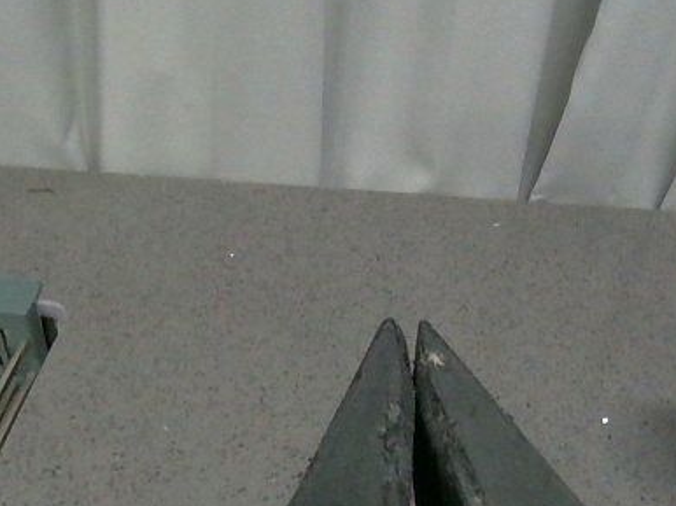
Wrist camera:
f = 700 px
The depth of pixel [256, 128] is 64.7 centimeters.
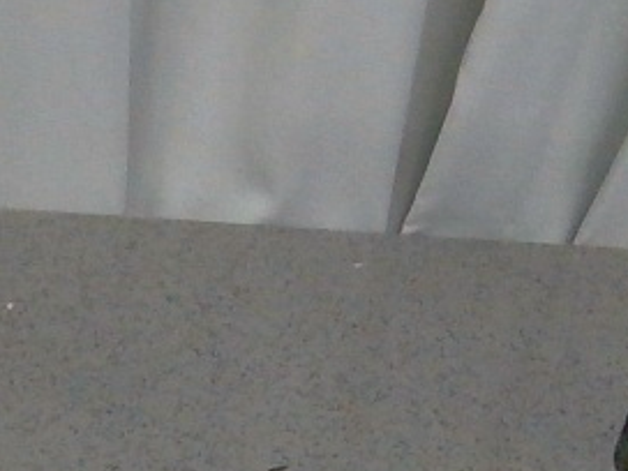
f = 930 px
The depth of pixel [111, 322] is 54.9 centimeters.
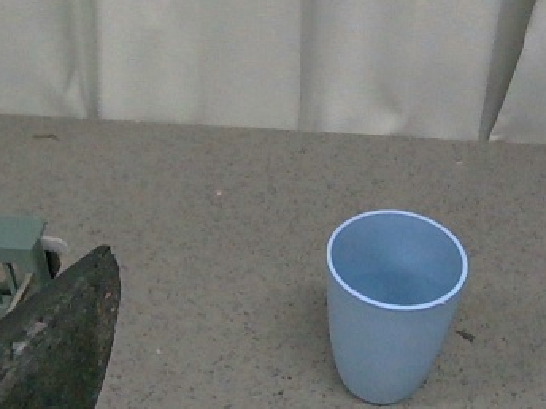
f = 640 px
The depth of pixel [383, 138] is 65.0 centimeters.
